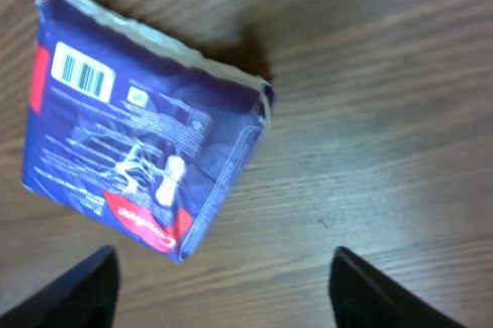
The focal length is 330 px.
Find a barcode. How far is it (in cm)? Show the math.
Pixel: (80, 71)
Edge pixels: (53, 58), (111, 87)
Span in pixels = sqrt((111 - 53)^2 + (87 - 58)^2) = 65 px
Real span: about 3.3 cm
Depth = focal length * real span / span in pixels = 330 * 3.3 / 65 = 16.8 cm
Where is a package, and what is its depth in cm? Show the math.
Pixel: (150, 114)
Edge pixels: (33, 82), (236, 178)
Span in pixels = sqrt((236 - 33)^2 + (178 - 82)^2) = 225 px
Real span: about 12.0 cm
Depth = focal length * real span / span in pixels = 330 * 12.0 / 225 = 17.6 cm
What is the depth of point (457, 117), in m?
0.191
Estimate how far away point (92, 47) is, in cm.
16.0
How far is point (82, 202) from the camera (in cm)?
20.4
